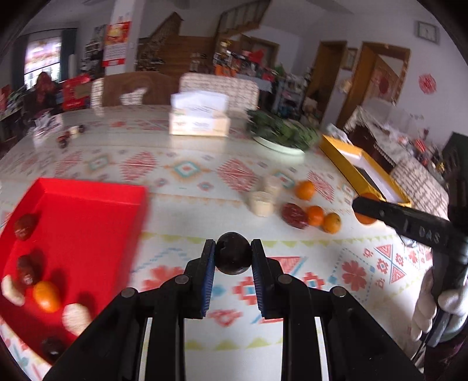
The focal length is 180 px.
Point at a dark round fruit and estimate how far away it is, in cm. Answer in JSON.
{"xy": [233, 253], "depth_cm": 11.1}
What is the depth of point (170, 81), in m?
0.729
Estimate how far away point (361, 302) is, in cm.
16.8
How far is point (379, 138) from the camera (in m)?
1.153
